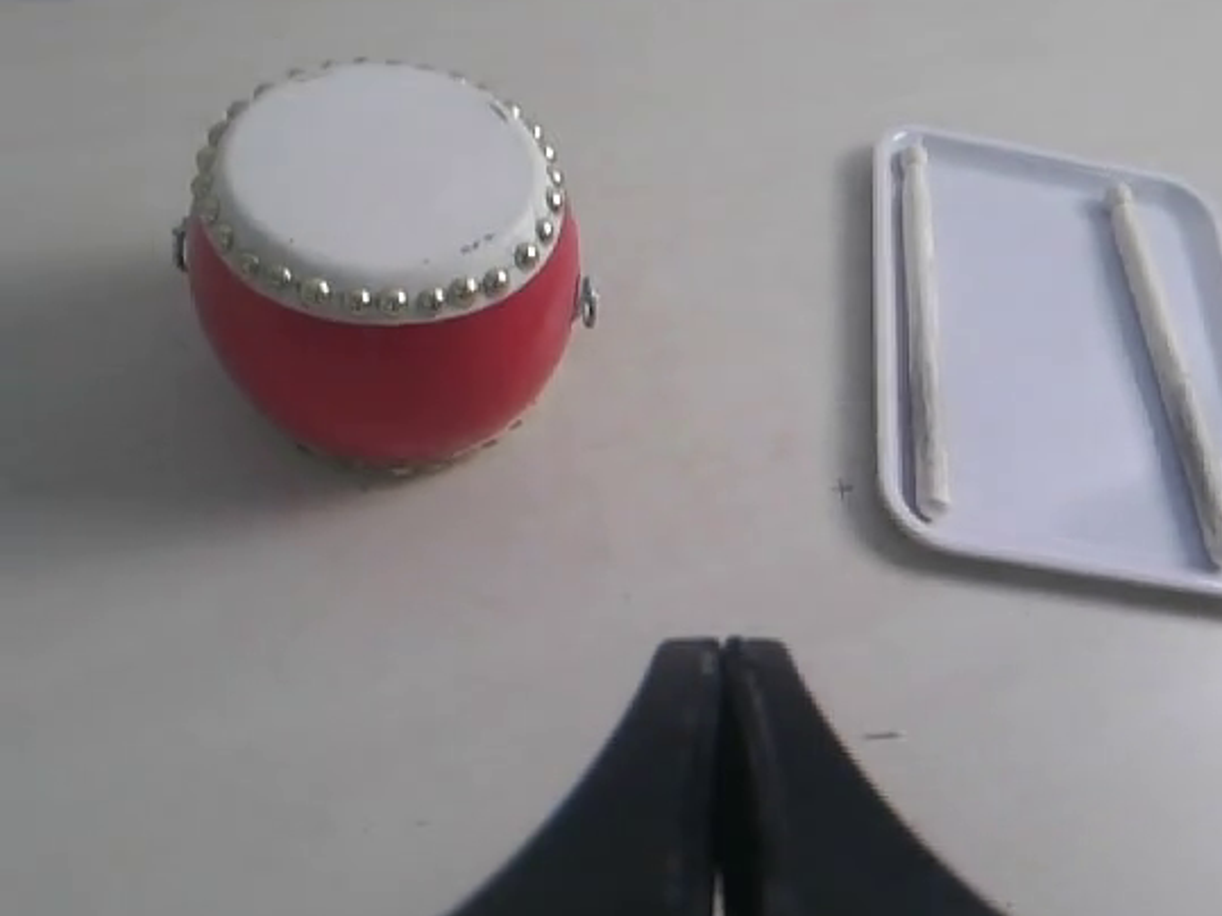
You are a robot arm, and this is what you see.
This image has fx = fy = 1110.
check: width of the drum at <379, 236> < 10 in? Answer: yes
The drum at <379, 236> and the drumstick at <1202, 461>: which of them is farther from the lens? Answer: the drumstick
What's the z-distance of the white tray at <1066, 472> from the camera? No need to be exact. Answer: 0.50 m
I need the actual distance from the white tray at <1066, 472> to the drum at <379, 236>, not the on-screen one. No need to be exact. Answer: 0.31 m
